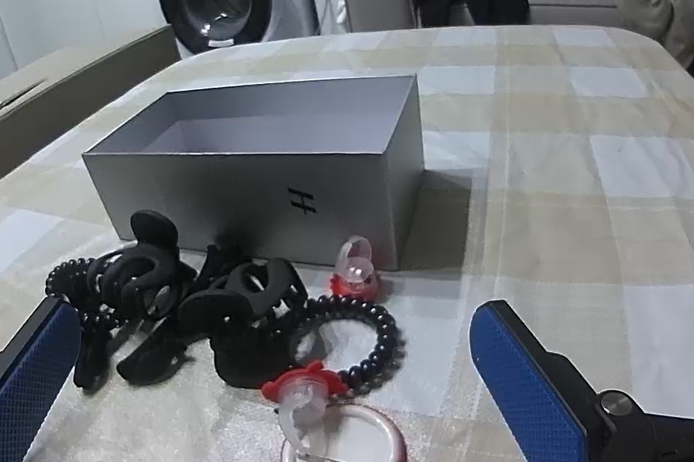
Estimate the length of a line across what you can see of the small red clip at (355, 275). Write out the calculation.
True span: about 2.7 cm
Opposite edges: (352, 297), (361, 237)
Span in pixels = sqrt((361 - 352)^2 + (297 - 237)^2) = 61 px
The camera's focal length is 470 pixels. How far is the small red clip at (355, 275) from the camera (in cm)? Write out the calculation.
Distance = focal length * true span / span in pixels = 470 * 2.7 / 61 = 20.8 cm
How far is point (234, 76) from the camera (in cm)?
55.9
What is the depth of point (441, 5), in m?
1.059
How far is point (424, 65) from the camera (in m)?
0.457
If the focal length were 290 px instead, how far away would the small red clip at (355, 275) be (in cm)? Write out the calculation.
Distance = focal length * true span / span in pixels = 290 * 2.7 / 61 = 12.8 cm
